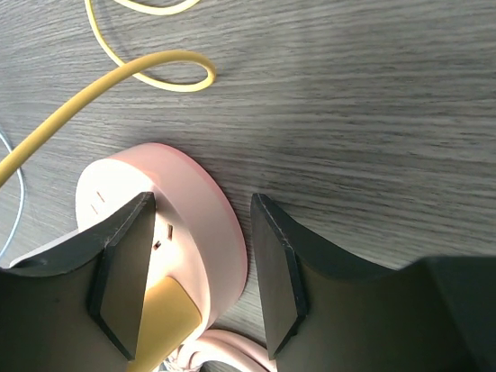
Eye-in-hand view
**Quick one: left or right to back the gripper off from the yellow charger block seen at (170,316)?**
right

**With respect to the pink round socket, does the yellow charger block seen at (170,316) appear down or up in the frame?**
down

